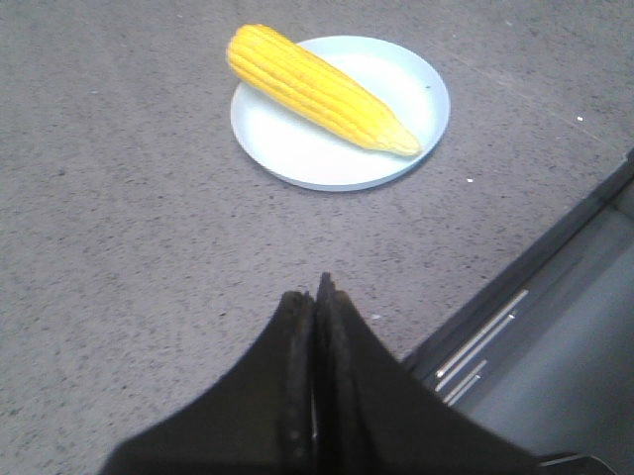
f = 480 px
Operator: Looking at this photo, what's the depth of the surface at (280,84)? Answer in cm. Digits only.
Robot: 39.3
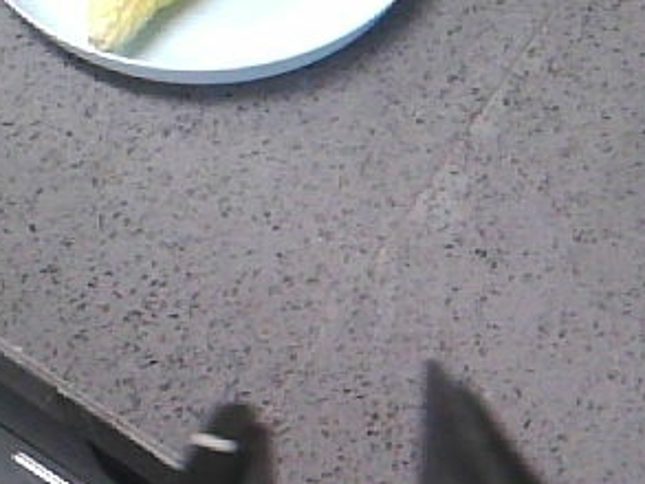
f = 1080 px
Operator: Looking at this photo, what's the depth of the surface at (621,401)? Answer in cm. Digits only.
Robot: 34.2
